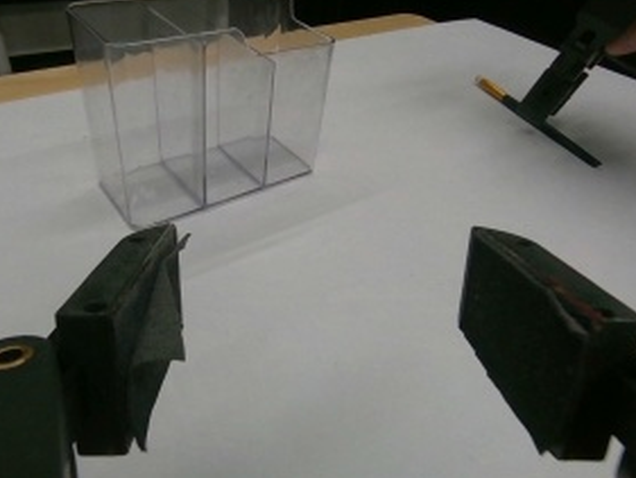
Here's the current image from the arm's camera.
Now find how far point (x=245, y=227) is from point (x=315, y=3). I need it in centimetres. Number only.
169.0

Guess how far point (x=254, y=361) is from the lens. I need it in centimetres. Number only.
20.8

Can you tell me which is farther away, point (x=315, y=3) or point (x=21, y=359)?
point (x=315, y=3)

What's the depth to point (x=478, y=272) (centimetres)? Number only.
9.4

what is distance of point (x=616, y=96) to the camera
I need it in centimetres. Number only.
50.6

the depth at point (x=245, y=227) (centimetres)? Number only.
27.6

